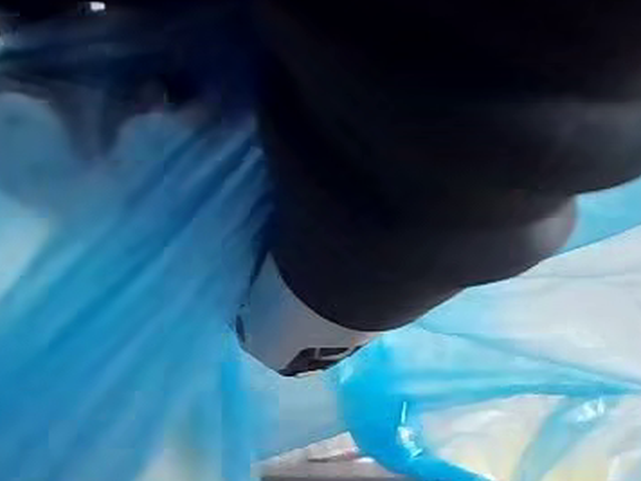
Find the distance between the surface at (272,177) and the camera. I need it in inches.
3 in

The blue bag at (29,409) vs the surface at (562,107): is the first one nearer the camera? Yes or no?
no

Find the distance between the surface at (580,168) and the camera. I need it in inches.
3 in

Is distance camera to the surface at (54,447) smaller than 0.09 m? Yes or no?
no

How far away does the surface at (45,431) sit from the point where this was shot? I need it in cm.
12 cm

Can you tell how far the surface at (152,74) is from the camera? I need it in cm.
10 cm

